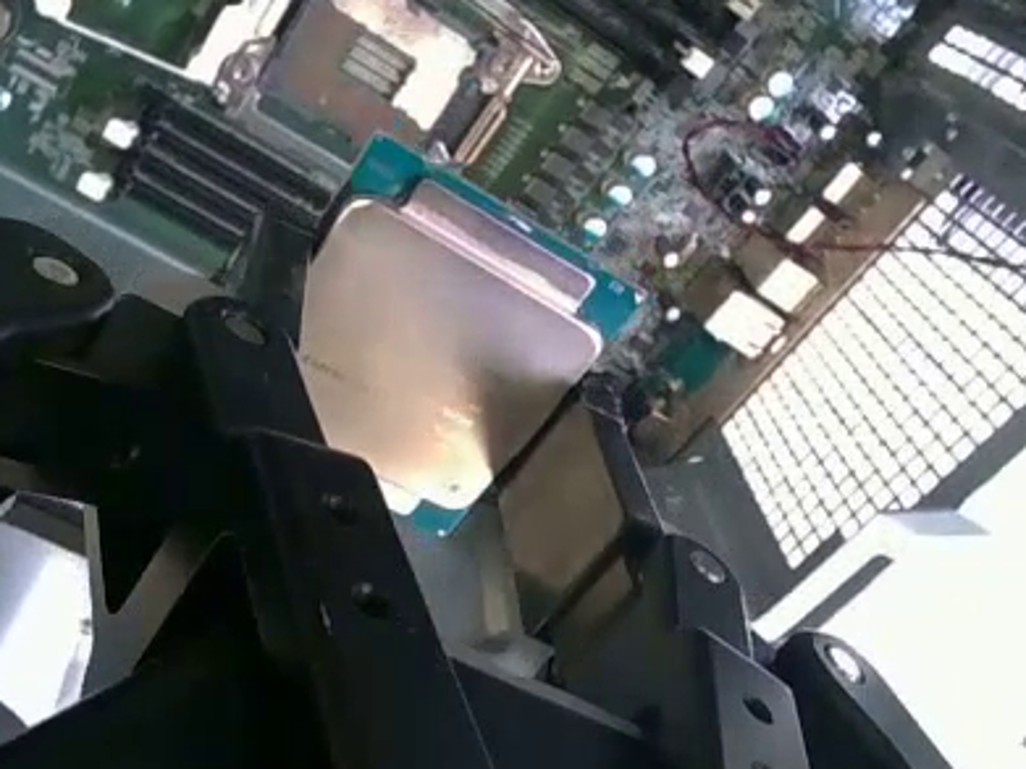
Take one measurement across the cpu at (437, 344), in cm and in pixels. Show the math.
Physical size ≈ 4.1 cm
Endpoints: (312, 259), (544, 417)
Size in the image = sqrt((544 - 312)^2 + (417 - 259)^2) = 281 px
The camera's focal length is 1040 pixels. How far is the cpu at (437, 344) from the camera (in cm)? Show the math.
Distance from the camera = focal length * physical size / size in the image = 1040 * 4.1 / 281 = 15.2 cm
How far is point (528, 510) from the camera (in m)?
0.15
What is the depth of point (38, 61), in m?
0.33
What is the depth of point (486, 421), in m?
0.15
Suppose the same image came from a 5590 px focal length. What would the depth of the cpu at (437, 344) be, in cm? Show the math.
Distance from the camera = focal length * physical size / size in the image = 5590 * 4.1 / 281 = 81.6 cm
